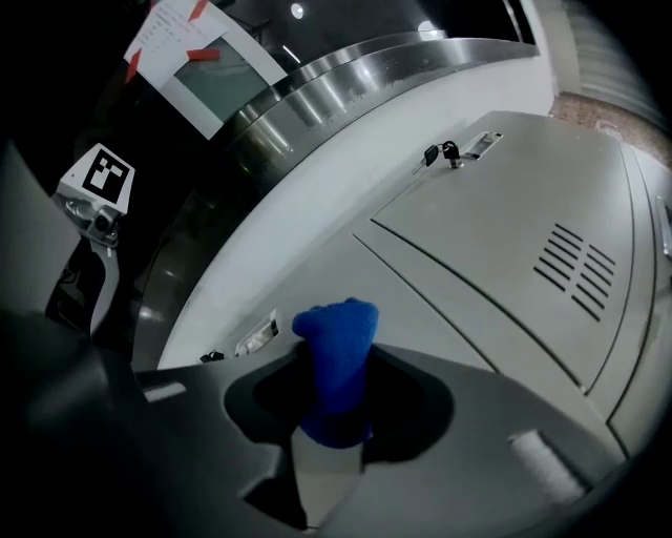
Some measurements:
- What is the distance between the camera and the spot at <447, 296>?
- The camera is 10.0 centimetres from the spot at <447, 296>.
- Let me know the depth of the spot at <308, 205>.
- 24.6 centimetres.
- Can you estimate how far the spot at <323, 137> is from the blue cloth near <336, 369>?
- Best guess: 23.5 centimetres.
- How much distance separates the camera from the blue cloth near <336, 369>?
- It's about 7.5 centimetres away.
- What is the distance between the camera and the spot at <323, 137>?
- Around 16.7 centimetres.
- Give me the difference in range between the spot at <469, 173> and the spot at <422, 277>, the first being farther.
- My estimate is 2.3 centimetres.
